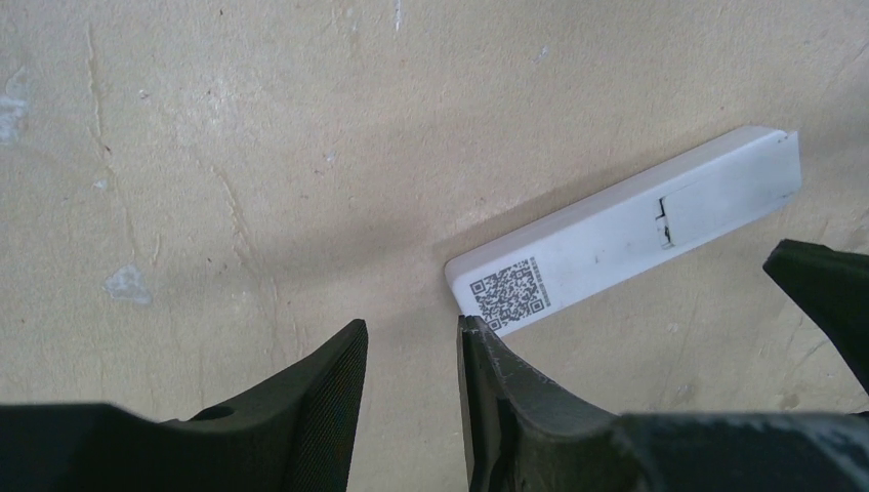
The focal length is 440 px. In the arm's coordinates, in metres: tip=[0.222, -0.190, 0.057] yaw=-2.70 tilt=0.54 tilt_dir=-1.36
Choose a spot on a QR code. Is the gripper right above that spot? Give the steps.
QR code: pixel (511, 296)
Going straight down, the gripper lands at: (407, 271)
Gap right in the picture ≈ 0.041 m
Gap up in the picture ≈ -0.005 m
Picture right, in the arm's axes = (cos(yaw), sin(yaw)) = (cos(-2.70), sin(-2.70)) = (-0.904, -0.427)
Picture up, in the arm's axes = (-sin(yaw), cos(yaw)) = (0.427, -0.904)
Move = gap right × picture right + gap up × picture up = 0.041 × (-0.904, -0.427) + (-0.005) × (0.427, -0.904) = (-0.039, -0.013) m
Target = tip + move = (0.222, -0.190) + (-0.039, -0.013) = (0.183, -0.203) m
Distance to move = √((-0.039)² + (-0.013)²) = 0.041 m
Lined up (within 0.02 m)? 0.041 ≥ 0.02, so no
